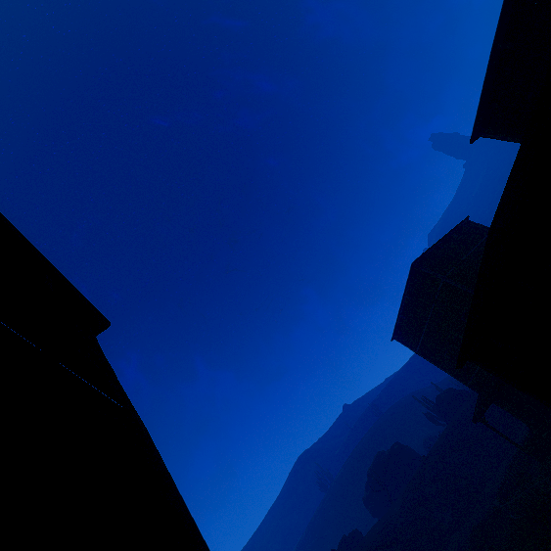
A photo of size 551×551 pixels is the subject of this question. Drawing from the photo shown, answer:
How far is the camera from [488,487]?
97.5 ft

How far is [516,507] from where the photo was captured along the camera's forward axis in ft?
57.5

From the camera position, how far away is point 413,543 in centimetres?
3105

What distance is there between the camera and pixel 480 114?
11.5 m

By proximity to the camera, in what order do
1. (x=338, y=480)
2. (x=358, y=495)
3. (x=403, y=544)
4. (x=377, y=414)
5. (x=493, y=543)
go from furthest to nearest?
(x=377, y=414) > (x=338, y=480) > (x=358, y=495) > (x=403, y=544) > (x=493, y=543)

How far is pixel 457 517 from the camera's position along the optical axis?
1185 inches

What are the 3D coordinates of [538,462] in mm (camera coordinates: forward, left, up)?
(20944, -17225, -12232)

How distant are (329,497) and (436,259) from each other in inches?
2740

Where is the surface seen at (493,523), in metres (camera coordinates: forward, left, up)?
(21.57, -14.64, -16.63)

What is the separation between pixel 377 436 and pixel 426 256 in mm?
60542

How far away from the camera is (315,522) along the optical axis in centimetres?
7084

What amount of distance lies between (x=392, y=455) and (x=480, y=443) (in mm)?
15716

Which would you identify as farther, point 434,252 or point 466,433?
point 466,433

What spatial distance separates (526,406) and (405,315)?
8.95 m

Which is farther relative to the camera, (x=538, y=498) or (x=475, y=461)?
(x=475, y=461)

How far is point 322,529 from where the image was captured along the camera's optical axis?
6738cm

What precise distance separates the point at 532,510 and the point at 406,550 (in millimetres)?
21440

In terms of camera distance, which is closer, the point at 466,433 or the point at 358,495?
the point at 466,433

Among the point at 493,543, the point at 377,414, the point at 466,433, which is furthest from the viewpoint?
the point at 377,414

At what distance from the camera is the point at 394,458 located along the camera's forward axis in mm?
46332

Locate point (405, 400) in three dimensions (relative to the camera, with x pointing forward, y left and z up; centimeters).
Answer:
(7386, -3019, -2910)

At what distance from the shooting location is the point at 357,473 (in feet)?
218

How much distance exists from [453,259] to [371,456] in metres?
59.6
